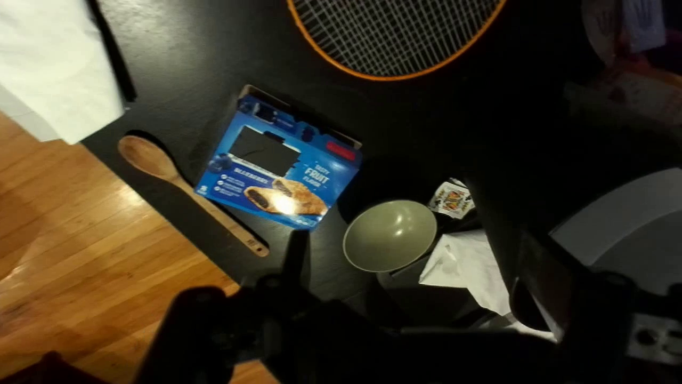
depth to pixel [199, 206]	61.6 cm
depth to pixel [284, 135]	52.7 cm
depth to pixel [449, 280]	79.4 cm
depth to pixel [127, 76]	48.4 cm
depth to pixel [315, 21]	48.7 cm
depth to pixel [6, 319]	161.7 cm
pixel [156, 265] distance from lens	161.4 cm
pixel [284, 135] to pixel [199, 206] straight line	19.9 cm
